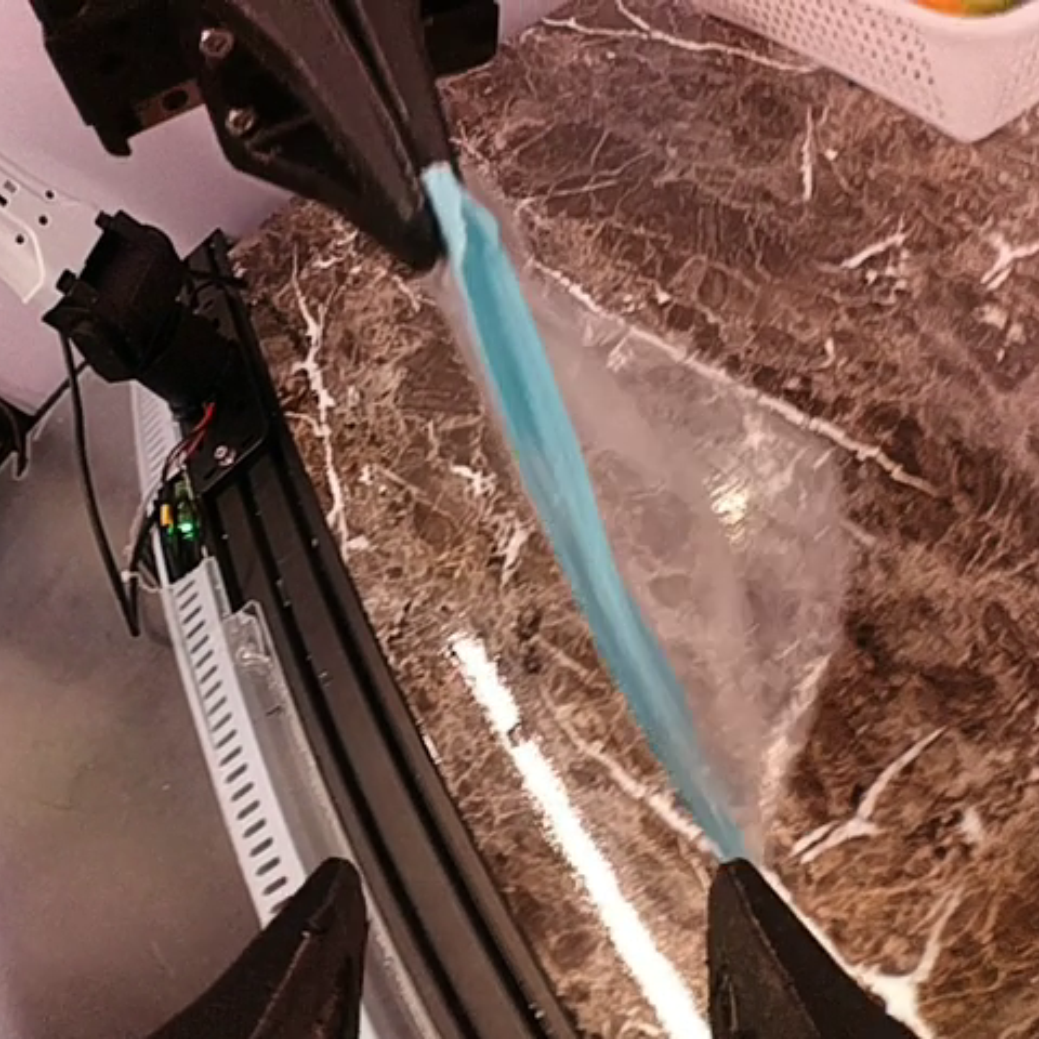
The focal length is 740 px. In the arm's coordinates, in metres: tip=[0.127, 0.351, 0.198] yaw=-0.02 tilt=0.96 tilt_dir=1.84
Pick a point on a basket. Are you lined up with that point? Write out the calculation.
Basket: at (966, 74)
Where the gripper would land if lowered vertically: (734, 865)
Error right in the image ≈ 0.178 m
Error up in the image ≈ 0.320 m
Image right, in the arm's axes = (cos(yaw), sin(yaw)) = (cos(-0.02), sin(-0.02)) = (1.000, -0.020)
Image up, in the arm's axes = (-sin(yaw), cos(yaw)) = (0.020, 1.000)
Move = error right × image right + error up × image up = 0.178 × (1.000, -0.020) + 0.320 × (0.020, 1.000) = (0.184, 0.316) m
Goal = tip + move = (0.127, 0.351) + (0.184, 0.316) = (0.311, 0.667) m
Distance to move = √(0.184² + 0.316²) = 0.366 m
Lined up (within 0.02 m)? 0.366 ≥ 0.02, so no
